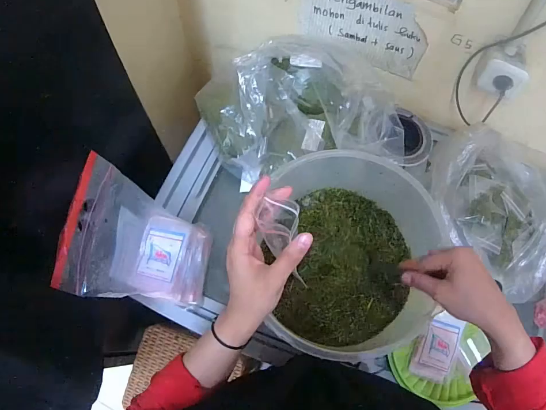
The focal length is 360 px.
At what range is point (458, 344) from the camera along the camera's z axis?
51.4cm

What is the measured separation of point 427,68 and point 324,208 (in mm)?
344

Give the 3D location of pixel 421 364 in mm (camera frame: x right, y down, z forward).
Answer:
(238, 265, 506)

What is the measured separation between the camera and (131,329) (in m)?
0.80

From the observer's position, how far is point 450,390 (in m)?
0.49

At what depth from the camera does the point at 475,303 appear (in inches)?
11.08

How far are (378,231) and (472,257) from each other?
0.655ft

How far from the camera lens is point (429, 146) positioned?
1.797 ft

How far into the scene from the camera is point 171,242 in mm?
538

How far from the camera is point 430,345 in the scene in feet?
1.68

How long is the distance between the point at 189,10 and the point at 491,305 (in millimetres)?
788

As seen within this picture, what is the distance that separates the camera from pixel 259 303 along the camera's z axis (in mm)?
311

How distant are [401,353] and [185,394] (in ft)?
1.18

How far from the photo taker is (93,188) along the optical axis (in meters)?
0.46

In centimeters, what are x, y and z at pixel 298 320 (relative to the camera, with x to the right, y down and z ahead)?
(3.3, 15.2, 45.0)

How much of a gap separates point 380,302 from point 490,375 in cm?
18.9

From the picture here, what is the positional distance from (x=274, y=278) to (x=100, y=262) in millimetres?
287

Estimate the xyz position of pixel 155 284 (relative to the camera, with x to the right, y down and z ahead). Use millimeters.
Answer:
(-178, 123, 512)
